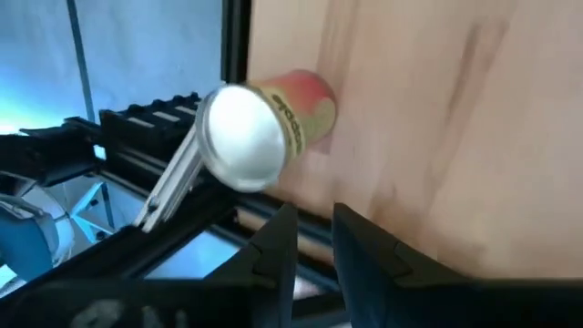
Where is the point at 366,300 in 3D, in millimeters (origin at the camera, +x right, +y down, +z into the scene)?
(22, 38, 82)

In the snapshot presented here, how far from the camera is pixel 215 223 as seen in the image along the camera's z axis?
0.298 metres

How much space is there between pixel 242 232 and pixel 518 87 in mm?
276

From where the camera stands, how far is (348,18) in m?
0.220

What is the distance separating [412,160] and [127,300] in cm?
23.2

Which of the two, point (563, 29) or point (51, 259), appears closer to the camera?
point (563, 29)

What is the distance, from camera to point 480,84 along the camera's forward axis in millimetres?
195

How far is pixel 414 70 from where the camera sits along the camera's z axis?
211mm

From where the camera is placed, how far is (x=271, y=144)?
174mm

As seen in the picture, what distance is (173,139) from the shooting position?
0.395m

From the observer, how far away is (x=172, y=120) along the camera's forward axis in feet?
1.376

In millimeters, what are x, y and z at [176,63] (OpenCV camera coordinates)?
(-540, -477, 1402)

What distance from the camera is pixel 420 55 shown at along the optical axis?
206 millimetres

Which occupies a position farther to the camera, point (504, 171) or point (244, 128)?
point (504, 171)

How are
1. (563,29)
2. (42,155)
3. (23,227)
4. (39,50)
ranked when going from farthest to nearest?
(39,50)
(23,227)
(42,155)
(563,29)

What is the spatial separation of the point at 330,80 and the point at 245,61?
0.088 m

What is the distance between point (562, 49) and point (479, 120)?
0.184ft

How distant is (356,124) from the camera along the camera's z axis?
245mm

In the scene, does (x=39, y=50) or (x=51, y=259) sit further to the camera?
(x=39, y=50)

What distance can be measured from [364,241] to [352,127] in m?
0.179

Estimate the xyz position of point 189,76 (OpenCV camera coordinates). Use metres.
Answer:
(-0.469, -0.411, 1.388)

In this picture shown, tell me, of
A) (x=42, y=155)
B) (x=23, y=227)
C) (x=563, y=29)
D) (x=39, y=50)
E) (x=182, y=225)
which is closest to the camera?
(x=563, y=29)

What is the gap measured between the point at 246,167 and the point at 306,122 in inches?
1.92
